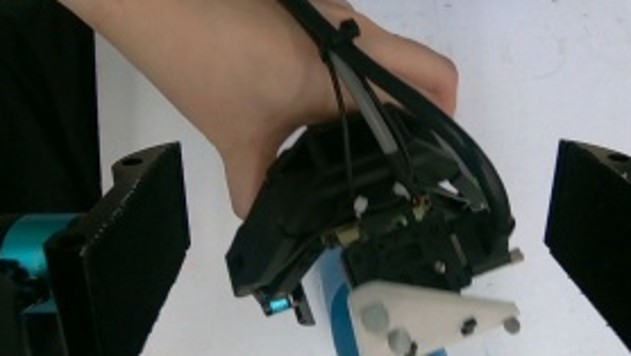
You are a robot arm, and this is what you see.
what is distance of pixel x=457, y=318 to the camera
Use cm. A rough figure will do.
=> Around 16cm
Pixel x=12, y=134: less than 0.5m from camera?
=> Yes
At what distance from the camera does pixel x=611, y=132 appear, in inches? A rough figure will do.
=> Around 17in
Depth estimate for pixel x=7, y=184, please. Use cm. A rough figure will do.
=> Around 42cm
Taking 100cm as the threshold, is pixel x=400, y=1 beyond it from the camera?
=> No
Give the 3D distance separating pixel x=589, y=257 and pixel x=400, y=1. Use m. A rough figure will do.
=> Around 0.37m
